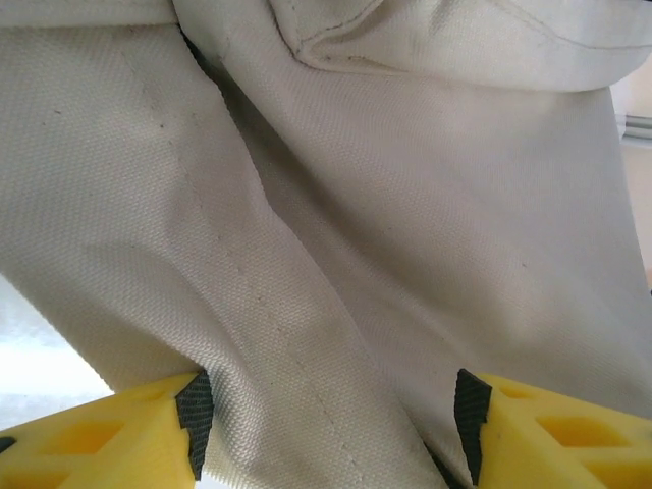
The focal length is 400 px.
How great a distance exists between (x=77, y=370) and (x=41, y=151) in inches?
3.17

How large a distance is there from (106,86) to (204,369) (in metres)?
0.067

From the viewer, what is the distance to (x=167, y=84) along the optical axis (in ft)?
0.311

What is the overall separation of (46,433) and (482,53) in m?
0.158

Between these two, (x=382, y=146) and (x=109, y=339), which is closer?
(x=109, y=339)

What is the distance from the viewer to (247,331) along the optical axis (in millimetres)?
95

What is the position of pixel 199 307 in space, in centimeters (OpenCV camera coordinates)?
(-2.9, 1.5, 9.1)

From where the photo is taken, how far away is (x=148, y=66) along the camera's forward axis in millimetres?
93

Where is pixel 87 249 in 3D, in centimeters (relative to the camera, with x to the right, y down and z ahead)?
(-5.0, 0.1, 8.3)

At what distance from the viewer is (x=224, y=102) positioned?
105mm

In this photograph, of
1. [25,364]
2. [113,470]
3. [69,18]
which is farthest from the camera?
[25,364]

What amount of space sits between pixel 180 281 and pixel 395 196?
2.66 inches

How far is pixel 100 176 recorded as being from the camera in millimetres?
85

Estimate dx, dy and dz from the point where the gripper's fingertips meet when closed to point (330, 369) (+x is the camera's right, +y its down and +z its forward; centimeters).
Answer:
(-0.1, -0.3, 0.7)

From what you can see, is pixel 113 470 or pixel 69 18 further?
pixel 69 18

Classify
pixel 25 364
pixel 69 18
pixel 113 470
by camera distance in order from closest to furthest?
pixel 113 470 → pixel 69 18 → pixel 25 364

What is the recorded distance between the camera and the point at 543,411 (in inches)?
2.80

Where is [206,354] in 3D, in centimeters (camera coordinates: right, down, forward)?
(-2.7, 2.5, 8.9)

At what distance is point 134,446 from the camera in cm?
6.2

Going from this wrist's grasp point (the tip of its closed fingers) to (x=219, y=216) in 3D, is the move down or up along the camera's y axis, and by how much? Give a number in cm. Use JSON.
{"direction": "up", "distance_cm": 4.1}

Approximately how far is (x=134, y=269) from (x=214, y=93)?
0.049 m

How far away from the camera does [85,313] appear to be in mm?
85

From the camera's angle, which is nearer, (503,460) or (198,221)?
(503,460)

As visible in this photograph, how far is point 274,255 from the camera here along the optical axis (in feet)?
0.333

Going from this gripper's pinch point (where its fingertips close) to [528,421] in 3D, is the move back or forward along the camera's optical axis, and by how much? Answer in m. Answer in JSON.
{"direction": "back", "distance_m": 0.026}

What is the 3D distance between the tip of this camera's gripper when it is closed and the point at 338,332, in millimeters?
16
